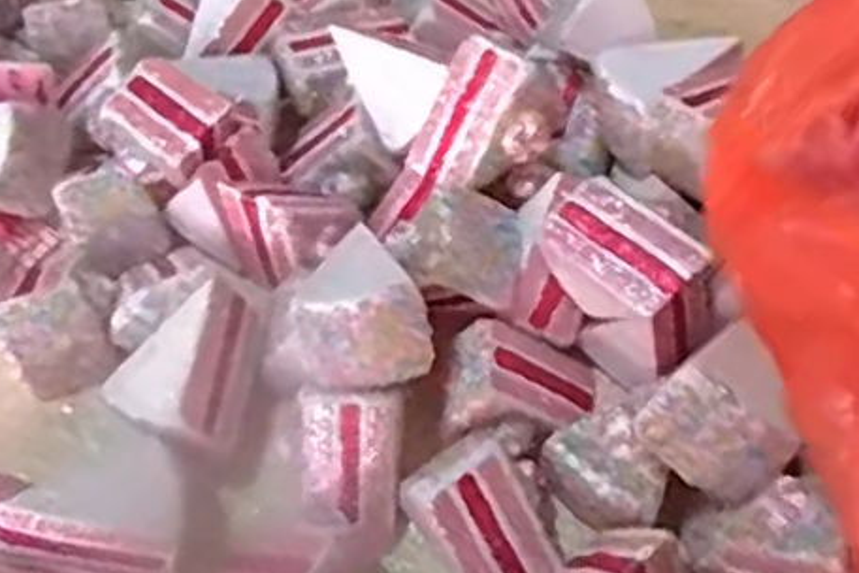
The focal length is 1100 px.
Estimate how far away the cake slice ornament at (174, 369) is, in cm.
60.6
